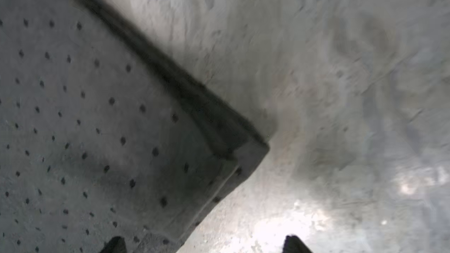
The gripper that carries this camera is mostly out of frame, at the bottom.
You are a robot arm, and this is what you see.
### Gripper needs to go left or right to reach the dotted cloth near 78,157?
left

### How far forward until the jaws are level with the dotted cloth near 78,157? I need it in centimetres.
approximately 7.1 centimetres

